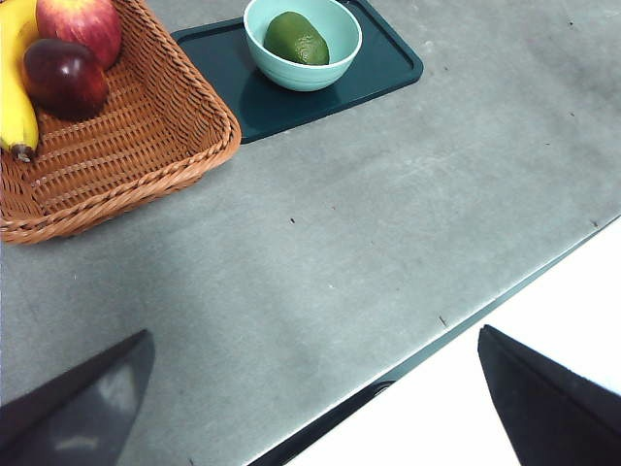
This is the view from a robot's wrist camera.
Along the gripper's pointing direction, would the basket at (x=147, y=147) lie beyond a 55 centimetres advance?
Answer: nope
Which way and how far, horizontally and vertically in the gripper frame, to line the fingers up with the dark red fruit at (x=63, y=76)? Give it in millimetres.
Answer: The sideways and vertical offset from the gripper's axis to the dark red fruit at (x=63, y=76) is 205 millimetres to the left and 65 millimetres up.
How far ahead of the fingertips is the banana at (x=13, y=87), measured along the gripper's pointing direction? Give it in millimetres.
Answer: About 272 millimetres along the axis.
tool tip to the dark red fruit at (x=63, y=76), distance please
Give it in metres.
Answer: About 0.347 metres from the dark red fruit at (x=63, y=76).
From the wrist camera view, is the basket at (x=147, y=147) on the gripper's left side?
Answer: yep
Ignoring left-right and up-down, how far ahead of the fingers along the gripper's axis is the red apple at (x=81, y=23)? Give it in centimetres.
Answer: That'd be 31.3 centimetres.
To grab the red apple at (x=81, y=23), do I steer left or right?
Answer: Left for the red apple at (x=81, y=23).
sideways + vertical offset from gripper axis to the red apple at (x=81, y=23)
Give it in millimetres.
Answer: Aligning the claw with the red apple at (x=81, y=23) in the gripper's own frame takes 203 millimetres to the left and 107 millimetres up.
